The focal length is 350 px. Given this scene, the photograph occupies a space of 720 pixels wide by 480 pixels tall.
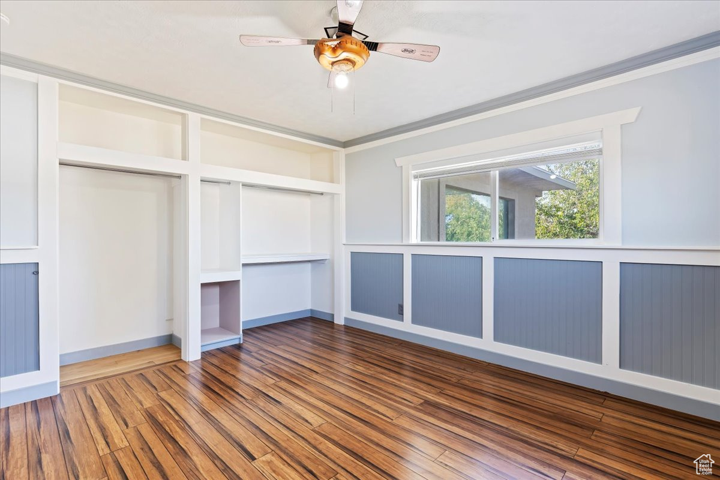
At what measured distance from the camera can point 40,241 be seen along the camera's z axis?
271 centimetres

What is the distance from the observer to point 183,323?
11.7 ft

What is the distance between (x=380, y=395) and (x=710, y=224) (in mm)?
2635

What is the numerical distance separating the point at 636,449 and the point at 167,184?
4624 mm

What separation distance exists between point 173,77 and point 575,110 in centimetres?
341

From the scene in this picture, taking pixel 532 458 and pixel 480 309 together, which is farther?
pixel 480 309

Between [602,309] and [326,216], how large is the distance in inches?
139

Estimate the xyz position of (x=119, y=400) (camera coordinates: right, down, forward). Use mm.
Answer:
(-1832, 1224, 2666)

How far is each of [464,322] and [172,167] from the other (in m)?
3.33

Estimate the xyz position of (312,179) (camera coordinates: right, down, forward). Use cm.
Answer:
(-73, -93, 538)

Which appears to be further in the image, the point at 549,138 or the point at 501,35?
the point at 549,138

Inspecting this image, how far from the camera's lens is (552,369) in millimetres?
3090

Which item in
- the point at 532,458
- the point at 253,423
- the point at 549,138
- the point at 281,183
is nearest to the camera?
the point at 532,458

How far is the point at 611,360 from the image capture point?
2.78m

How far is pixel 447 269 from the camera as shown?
3859mm

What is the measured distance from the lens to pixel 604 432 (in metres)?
2.25

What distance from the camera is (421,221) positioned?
168 inches

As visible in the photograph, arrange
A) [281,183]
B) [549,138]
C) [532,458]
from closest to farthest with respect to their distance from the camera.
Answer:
[532,458], [549,138], [281,183]

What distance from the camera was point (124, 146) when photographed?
3.59m

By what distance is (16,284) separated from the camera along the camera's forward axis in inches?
104

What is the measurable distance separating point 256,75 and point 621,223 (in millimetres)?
3171

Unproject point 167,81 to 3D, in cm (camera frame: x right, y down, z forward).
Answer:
(-167, -137, 303)

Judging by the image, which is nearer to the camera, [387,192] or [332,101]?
[332,101]
